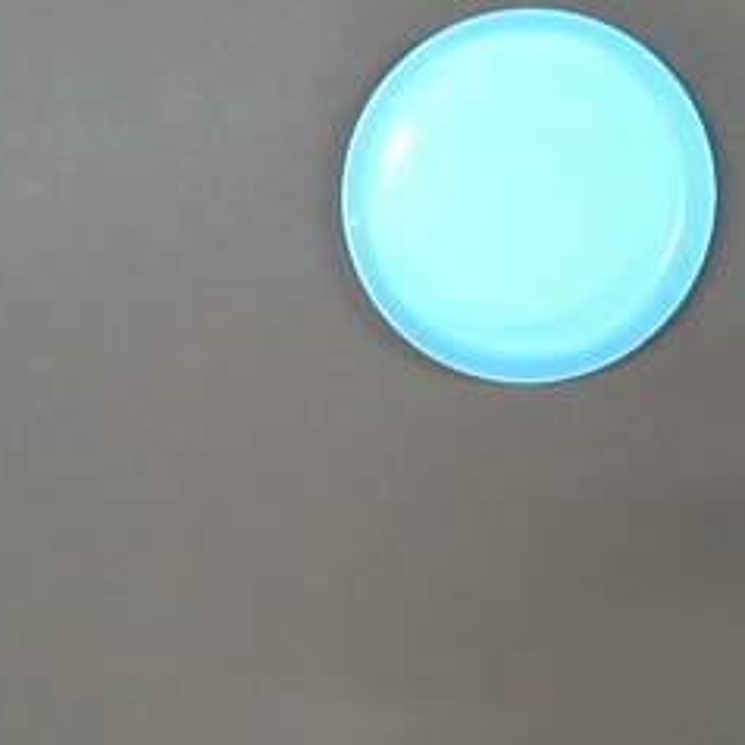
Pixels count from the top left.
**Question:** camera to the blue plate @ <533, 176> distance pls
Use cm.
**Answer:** 61.7 cm

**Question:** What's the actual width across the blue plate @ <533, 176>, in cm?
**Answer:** 18.5 cm

